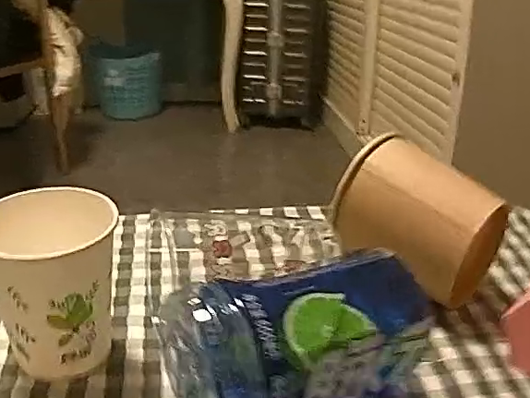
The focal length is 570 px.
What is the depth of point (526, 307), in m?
0.260
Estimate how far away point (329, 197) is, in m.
1.688
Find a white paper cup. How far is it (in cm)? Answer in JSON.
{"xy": [61, 310], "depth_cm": 25.0}
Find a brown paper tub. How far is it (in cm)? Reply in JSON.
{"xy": [404, 202], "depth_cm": 30.5}
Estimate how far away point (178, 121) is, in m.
2.347
